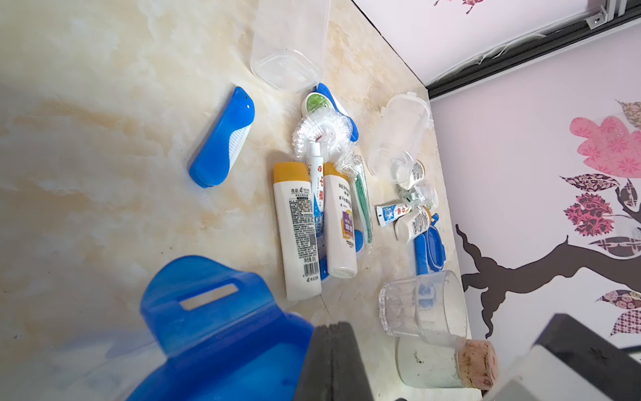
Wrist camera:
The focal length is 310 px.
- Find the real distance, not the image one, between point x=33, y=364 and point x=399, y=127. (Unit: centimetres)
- 46.8 centimeters
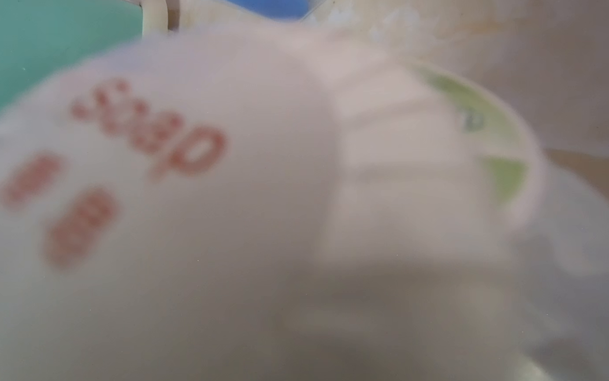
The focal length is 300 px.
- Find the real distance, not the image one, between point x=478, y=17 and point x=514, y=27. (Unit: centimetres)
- 1.3 centimeters
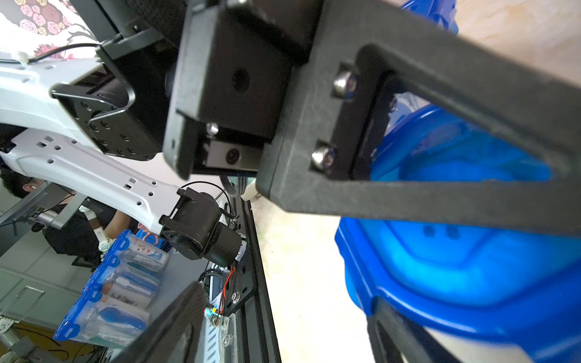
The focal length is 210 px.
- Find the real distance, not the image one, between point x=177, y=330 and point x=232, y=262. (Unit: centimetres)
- 32.9 centimeters
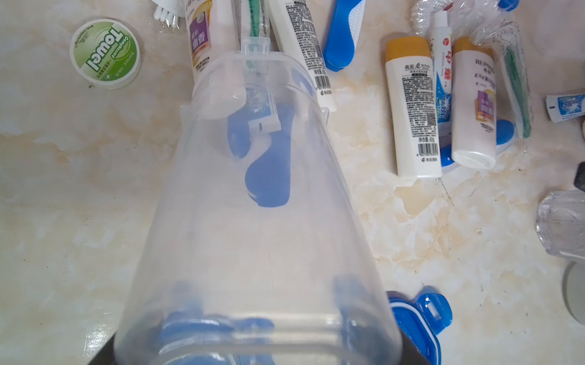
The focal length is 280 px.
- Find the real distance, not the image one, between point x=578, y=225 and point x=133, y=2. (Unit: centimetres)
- 43.5 centimeters
